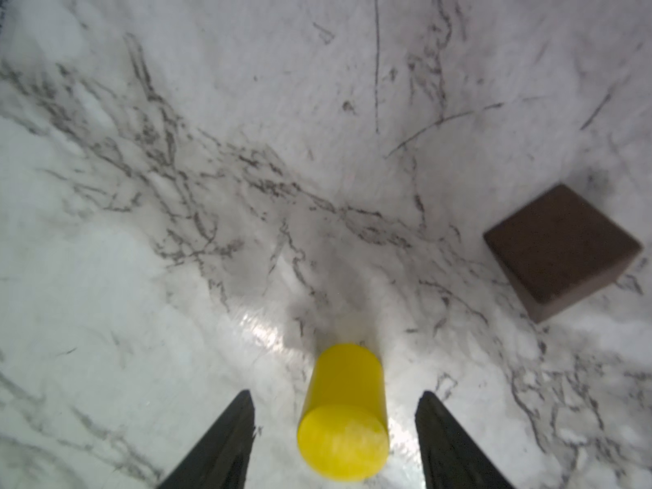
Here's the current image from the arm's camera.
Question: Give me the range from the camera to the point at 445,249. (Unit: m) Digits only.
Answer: 0.099

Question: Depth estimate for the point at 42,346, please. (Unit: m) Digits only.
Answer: 0.134

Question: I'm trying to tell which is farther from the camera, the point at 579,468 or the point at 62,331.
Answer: point at 62,331

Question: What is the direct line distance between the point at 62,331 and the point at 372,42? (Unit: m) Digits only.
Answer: 0.174

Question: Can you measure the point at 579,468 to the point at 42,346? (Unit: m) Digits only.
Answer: 0.247

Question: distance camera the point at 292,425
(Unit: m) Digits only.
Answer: 0.124

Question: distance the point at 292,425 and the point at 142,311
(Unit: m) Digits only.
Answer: 0.083

